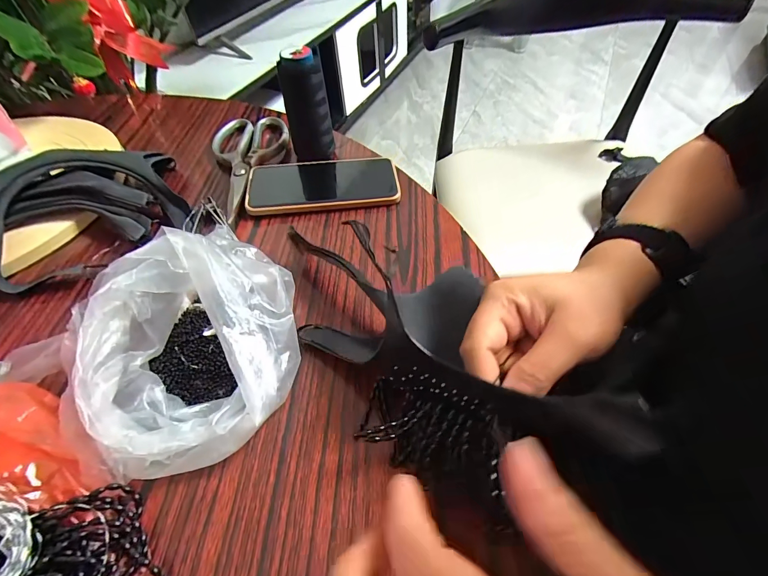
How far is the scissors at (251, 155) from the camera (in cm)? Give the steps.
Edges: (289, 134), (226, 217)
Actual span parallel to the image plane: about 12.2 cm
Span in the image = sqrt((289 - 226)^2 + (217 - 134)^2) = 104 px
Focal length: about 360 px
Depth = focal length * actual span / span in the image = 360 * 12.2 / 104 = 42.2 cm
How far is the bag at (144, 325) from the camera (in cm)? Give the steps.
Edges: (172, 228), (172, 475)
Actual span parallel to the image plane: about 17.9 cm
Span in the image = 475 - 228 = 247 px
Depth = focal length * actual span / span in the image = 360 * 17.9 / 247 = 26.1 cm
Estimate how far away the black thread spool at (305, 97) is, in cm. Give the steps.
Edges: (294, 47), (315, 161)
Actual span parallel to the image plane: about 12.7 cm
Span in the image = sqrt((315 - 294)^2 + (161 - 47)^2) = 116 px
Depth = focal length * actual span / span in the image = 360 * 12.7 / 116 = 39.4 cm
